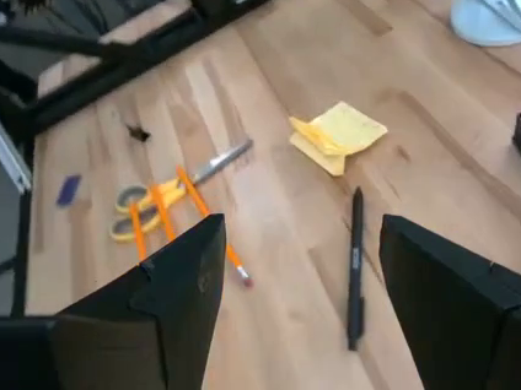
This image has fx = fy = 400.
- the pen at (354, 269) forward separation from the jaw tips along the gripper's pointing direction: 19 cm
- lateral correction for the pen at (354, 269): right by 6 cm
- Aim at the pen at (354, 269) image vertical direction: down
